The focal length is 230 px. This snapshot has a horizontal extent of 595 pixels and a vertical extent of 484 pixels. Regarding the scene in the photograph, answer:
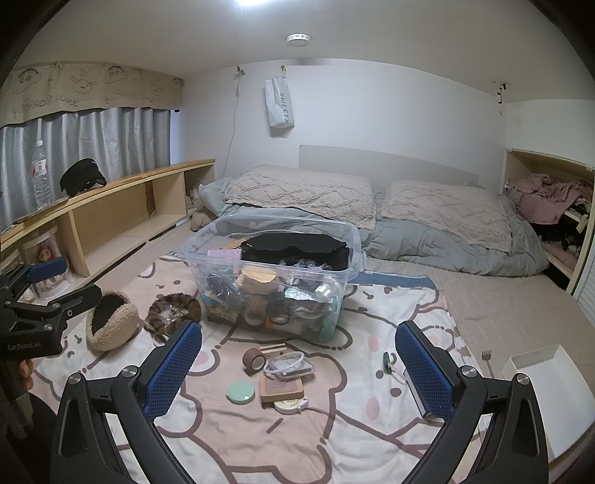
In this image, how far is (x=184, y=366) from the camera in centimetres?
8.5

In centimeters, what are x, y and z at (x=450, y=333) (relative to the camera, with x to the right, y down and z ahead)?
(36.9, 18.8, 45.0)

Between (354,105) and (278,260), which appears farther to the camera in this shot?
(354,105)

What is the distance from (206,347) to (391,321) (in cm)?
44.4

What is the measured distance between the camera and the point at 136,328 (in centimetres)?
44.2

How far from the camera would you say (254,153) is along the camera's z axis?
1.289 meters

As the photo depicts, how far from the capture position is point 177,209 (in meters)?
1.142

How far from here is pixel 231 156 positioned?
51.90 inches

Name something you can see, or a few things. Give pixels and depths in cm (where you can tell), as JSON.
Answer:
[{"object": "black cap", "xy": [82, 181]}, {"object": "brown tape roll", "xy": [254, 358], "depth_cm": 39.0}, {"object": "white open tray", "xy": [550, 376]}, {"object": "white cable pack", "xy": [289, 367]}, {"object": "grey duvet", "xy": [428, 238], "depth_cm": 83.6}, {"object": "clear plastic bin", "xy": [193, 257]}]

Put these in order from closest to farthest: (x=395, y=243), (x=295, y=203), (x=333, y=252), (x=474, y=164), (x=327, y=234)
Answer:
(x=333, y=252)
(x=327, y=234)
(x=395, y=243)
(x=295, y=203)
(x=474, y=164)

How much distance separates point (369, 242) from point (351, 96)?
0.867 m

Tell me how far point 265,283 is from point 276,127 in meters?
1.050

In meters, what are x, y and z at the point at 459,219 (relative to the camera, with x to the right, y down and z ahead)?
(0.713, -0.162, 0.836)

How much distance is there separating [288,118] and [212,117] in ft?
1.750

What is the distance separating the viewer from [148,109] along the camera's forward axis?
3.041ft

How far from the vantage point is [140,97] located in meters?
0.815

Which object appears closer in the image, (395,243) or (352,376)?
(352,376)

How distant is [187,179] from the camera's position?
54.66 inches
